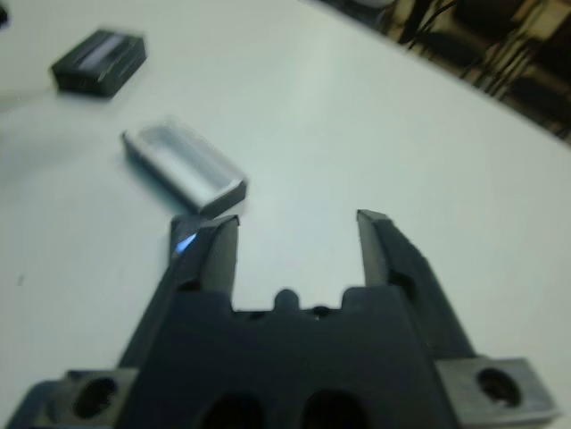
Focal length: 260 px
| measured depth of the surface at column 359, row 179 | 31.0 cm |
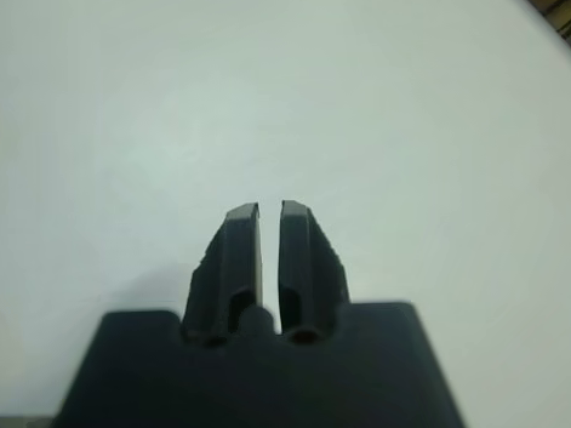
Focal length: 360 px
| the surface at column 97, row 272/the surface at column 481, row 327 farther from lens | the surface at column 481, row 327 |
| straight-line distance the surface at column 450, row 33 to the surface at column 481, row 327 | 26.3 cm |
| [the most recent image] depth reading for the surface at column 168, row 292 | 15.3 cm |
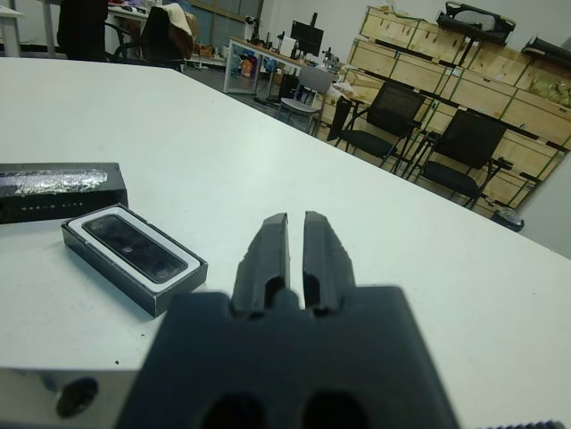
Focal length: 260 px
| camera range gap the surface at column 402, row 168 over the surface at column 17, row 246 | 253.4 cm |
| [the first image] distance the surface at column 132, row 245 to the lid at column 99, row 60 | 25.2 cm |
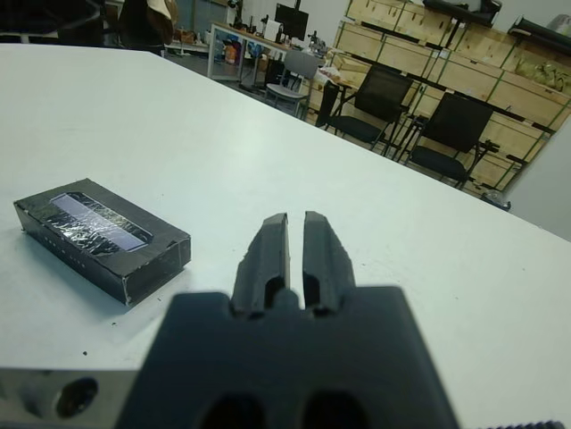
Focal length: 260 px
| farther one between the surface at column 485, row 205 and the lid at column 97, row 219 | the surface at column 485, row 205 |
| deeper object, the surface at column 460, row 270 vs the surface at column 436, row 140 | the surface at column 436, row 140 |
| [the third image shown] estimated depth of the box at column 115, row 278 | 18.7 cm |
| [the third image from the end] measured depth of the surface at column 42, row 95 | 17.1 cm |
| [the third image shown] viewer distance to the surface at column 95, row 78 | 56.2 cm |
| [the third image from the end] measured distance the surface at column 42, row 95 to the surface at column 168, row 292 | 11.5 cm |
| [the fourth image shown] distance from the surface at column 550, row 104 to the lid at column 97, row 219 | 318.8 cm |
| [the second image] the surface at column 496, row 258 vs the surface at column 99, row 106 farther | the surface at column 496, row 258 |
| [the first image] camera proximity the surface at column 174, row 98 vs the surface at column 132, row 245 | the surface at column 132, row 245 |
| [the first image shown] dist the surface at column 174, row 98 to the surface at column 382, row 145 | 27.9 cm |
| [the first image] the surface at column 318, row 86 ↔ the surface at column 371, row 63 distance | 20.7 cm |
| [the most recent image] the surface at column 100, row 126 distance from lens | 34.8 cm |
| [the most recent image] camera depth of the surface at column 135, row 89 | 50.3 cm |
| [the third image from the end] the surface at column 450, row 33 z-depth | 33.6 cm |
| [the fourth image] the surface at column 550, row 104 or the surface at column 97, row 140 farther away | the surface at column 550, row 104 |
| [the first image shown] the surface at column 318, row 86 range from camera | 43.9 cm |
